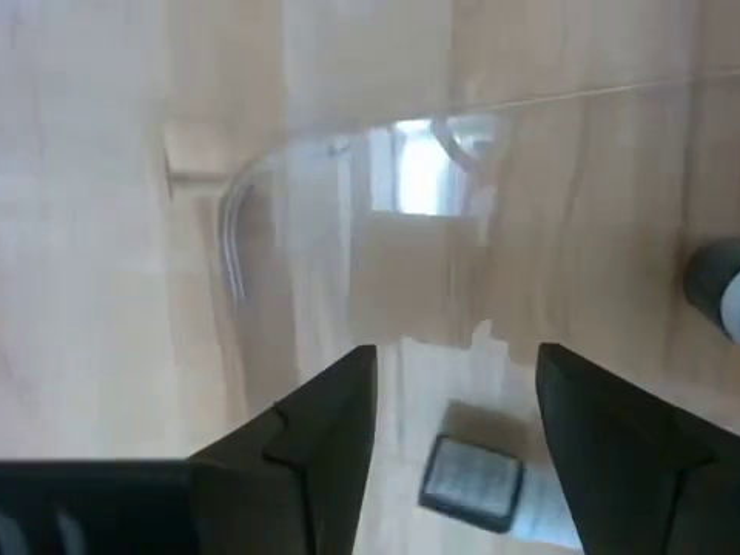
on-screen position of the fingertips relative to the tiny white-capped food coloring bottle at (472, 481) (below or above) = Above.
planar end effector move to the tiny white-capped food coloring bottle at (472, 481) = 0.5 cm right, 3.9 cm down.
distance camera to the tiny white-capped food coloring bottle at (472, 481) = 13.1 cm.
